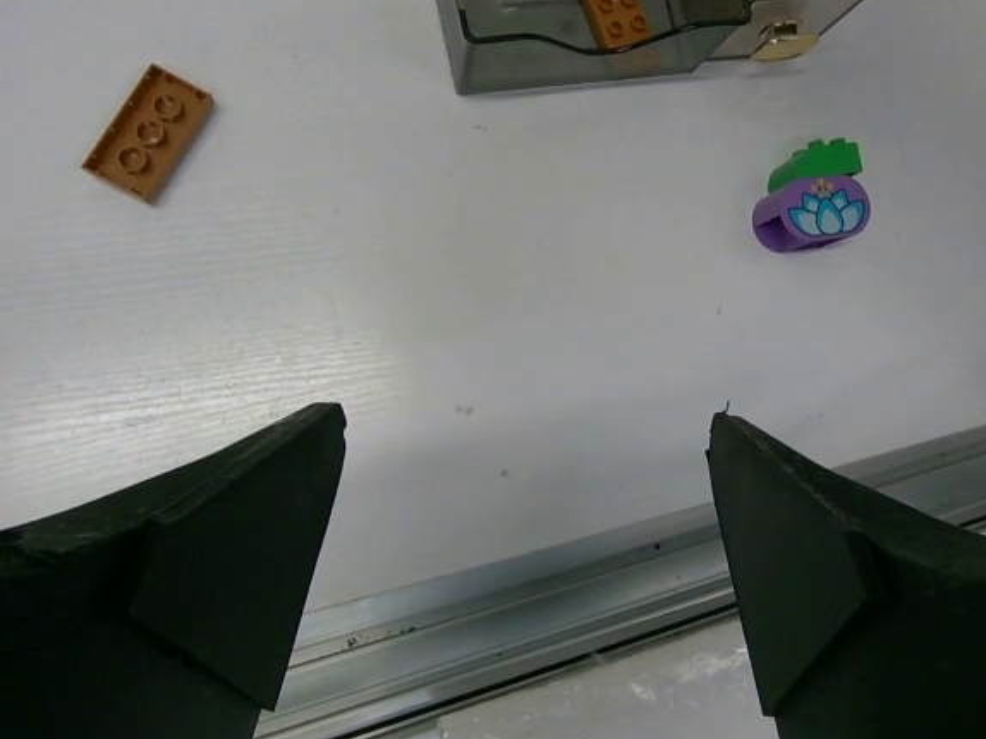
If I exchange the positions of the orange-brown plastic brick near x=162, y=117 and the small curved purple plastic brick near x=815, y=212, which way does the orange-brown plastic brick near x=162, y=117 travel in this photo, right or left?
right
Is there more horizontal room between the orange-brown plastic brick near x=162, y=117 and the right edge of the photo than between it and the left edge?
yes
